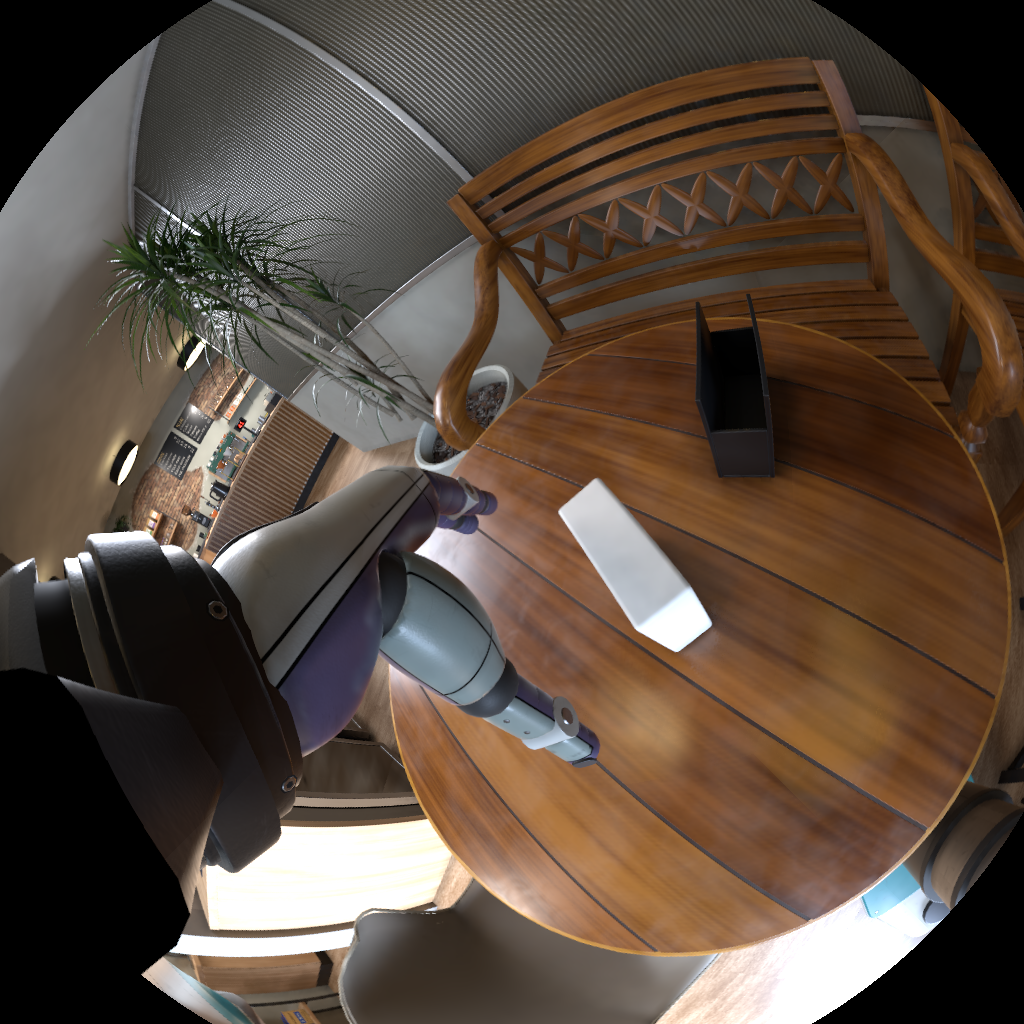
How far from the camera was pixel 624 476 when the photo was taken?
34.2 cm

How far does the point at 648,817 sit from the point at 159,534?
22.587 feet

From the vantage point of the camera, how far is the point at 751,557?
0.231 metres

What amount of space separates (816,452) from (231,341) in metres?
3.100

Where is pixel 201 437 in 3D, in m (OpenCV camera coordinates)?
(-5.231, -1.255, 4.334)

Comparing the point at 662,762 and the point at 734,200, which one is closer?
the point at 662,762

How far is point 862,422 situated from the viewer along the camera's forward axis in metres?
0.199

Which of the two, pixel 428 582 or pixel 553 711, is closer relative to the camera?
pixel 428 582

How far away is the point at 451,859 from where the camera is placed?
2.851ft

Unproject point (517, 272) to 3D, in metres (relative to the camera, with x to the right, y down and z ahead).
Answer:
(0.017, -0.752, 0.950)

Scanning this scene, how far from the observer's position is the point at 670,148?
0.459 m

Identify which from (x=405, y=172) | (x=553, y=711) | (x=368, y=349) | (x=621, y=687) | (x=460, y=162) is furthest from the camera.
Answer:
(x=368, y=349)

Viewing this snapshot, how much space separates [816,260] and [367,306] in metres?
1.723

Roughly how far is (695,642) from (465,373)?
0.749 m

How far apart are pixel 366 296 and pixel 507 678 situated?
5.661 ft

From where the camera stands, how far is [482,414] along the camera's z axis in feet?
4.413

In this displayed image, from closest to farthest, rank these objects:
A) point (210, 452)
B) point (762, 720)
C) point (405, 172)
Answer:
point (762, 720) < point (405, 172) < point (210, 452)

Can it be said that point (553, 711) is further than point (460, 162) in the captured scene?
No

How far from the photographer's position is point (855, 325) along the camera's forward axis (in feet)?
1.505

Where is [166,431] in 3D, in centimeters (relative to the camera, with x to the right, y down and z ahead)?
(-569.5, -132.7, 382.4)

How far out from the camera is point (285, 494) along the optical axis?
3538 millimetres

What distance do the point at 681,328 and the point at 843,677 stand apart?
419 millimetres

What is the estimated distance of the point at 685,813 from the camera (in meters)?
0.167
